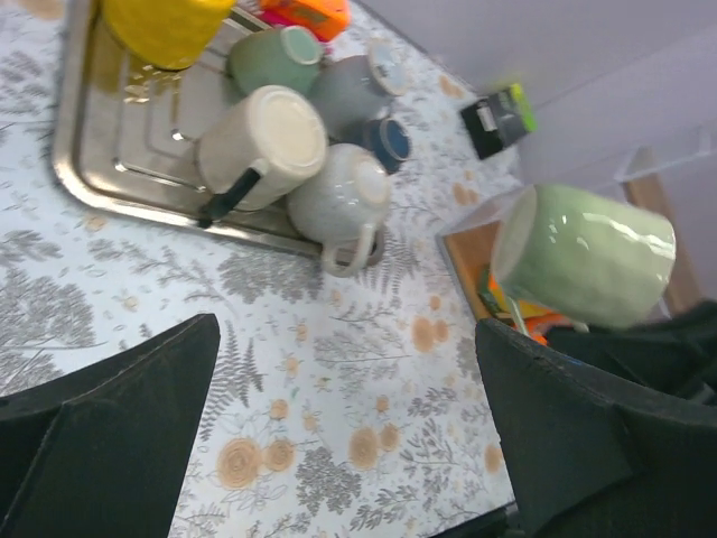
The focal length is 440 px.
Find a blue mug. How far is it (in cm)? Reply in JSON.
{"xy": [384, 137], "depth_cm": 46.5}
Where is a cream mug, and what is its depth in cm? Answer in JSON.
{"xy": [340, 207], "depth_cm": 40.7}
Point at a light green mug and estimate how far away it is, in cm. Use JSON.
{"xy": [578, 252], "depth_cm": 26.2}
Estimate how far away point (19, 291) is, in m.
0.288
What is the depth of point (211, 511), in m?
0.343
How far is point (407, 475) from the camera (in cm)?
50.1
